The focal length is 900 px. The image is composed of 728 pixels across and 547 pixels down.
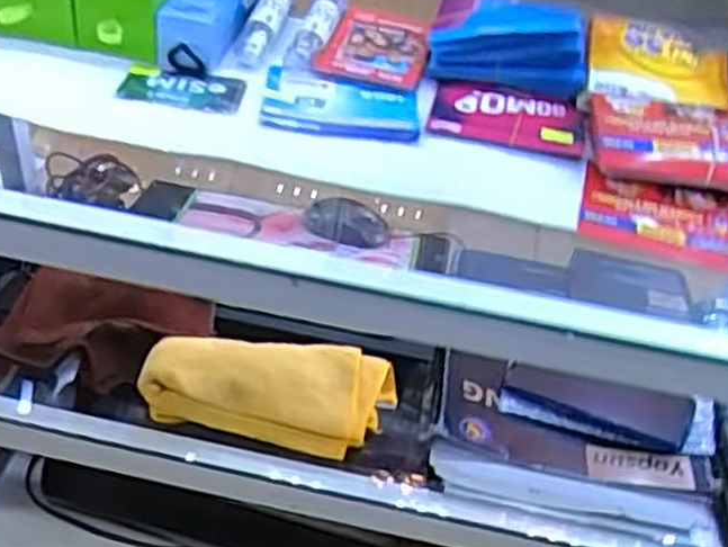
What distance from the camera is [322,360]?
29.42 inches

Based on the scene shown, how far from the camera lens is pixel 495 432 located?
2.416ft

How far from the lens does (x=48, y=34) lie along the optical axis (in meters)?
0.650

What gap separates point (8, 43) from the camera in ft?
2.129

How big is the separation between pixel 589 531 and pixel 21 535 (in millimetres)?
542

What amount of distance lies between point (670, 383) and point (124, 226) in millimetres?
312

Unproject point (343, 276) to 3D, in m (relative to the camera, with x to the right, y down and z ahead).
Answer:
(-0.011, 0.002, 0.482)

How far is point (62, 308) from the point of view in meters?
0.758

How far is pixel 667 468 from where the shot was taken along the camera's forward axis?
72.0 cm

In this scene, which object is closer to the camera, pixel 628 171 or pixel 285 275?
pixel 285 275

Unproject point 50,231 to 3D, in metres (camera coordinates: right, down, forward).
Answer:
(-0.173, -0.023, 0.490)

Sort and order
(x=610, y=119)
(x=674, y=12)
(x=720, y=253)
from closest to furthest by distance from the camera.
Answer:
(x=674, y=12)
(x=720, y=253)
(x=610, y=119)

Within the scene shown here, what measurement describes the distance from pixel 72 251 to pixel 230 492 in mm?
257

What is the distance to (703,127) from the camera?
24.21 inches

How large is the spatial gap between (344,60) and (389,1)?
98 mm

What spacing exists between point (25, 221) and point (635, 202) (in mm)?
372

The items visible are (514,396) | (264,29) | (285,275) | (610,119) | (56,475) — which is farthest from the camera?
(56,475)

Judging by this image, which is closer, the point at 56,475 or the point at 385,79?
the point at 385,79

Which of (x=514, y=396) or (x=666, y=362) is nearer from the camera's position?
(x=666, y=362)

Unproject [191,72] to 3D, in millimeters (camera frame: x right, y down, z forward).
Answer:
(-124, -144, 644)

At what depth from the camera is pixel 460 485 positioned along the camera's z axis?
2.254ft

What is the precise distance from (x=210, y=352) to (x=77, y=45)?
0.844 ft

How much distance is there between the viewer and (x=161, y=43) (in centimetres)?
63.8
